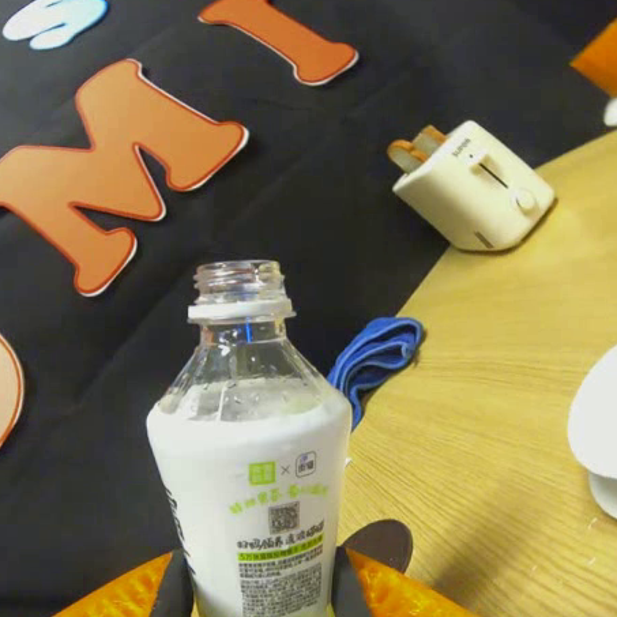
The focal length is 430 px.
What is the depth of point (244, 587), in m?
0.110
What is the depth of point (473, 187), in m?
0.430
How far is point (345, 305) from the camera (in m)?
0.637
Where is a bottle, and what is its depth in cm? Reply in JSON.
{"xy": [248, 420], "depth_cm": 10.1}
